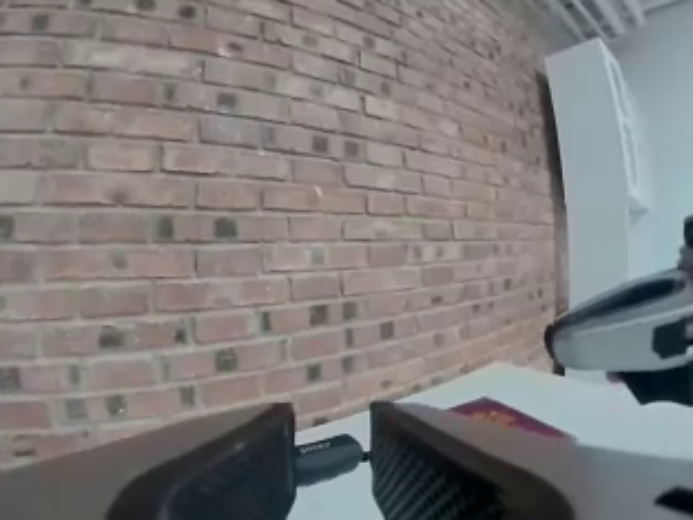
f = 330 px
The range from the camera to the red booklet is 55.4 centimetres.
